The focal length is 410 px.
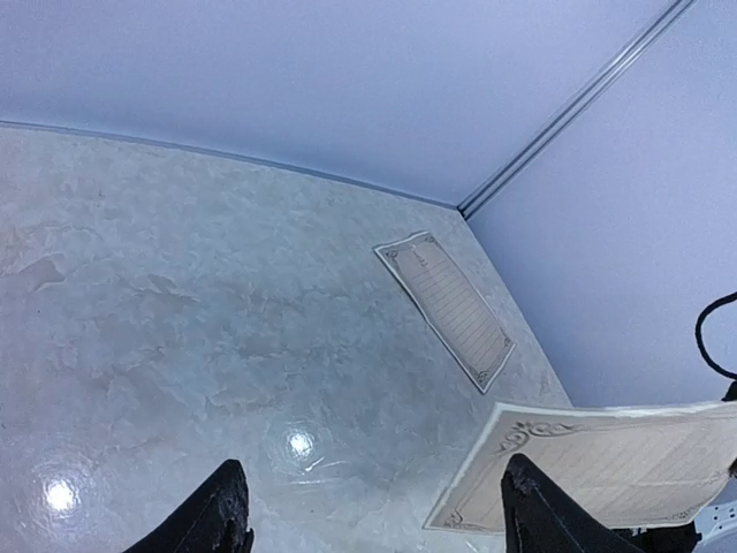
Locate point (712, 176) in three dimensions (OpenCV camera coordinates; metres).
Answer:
(0.644, -0.189, 0.558)

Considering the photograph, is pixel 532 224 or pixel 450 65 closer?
pixel 450 65

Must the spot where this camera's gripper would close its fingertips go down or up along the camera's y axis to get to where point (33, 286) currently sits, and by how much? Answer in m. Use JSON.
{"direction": "up", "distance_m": 0.043}

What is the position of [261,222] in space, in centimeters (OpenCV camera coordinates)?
(-12.8, -6.4, 46.8)

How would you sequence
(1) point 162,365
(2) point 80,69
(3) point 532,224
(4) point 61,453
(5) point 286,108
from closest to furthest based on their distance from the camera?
(4) point 61,453 → (1) point 162,365 → (2) point 80,69 → (5) point 286,108 → (3) point 532,224

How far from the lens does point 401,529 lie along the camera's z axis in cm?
32.8

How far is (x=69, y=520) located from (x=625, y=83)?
1.047m

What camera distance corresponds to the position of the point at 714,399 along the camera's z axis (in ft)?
1.777

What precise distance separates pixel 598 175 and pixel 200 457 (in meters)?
0.831

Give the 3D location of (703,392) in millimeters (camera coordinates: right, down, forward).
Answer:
(623, 215, 561)

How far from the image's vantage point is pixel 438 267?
65.7 cm

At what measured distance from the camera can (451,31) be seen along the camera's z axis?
1.635ft

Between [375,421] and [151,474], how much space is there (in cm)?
22.6

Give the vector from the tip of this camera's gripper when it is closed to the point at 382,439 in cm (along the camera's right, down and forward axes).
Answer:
(1.2, 11.1, 29.0)

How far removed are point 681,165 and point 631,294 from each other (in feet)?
0.904

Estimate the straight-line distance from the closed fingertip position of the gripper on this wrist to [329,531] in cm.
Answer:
25.5

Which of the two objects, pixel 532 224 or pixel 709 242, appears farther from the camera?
pixel 532 224

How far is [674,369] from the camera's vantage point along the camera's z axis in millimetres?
610

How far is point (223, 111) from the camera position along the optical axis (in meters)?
0.470

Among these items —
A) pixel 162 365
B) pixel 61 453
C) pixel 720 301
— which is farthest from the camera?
pixel 720 301

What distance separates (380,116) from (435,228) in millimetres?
246

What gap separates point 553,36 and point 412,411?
0.637 meters

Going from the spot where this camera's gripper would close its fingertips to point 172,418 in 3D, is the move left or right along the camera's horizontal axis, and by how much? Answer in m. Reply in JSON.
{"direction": "left", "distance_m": 0.152}

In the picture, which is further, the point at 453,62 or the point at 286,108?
the point at 453,62

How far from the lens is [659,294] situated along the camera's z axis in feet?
2.102

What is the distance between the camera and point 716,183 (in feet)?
1.810

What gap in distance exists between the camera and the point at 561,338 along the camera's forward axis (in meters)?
0.784
